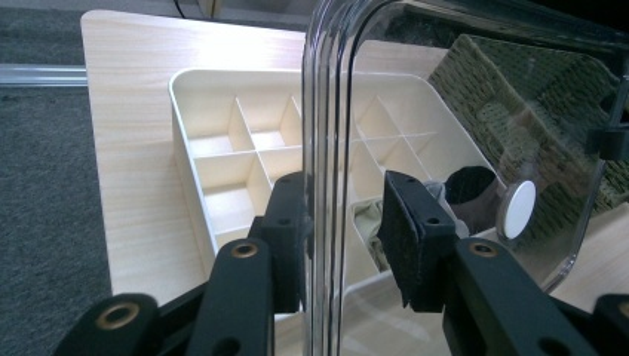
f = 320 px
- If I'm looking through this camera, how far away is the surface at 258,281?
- ~6.1 centimeters
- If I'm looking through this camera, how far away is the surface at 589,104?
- ~24.7 centimeters
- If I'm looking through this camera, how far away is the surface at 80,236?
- ~79.4 centimeters
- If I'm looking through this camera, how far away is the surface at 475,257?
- ~6.6 centimeters
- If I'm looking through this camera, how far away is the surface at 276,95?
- ~31.1 centimeters
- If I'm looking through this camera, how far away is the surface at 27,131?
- ~88.1 centimeters
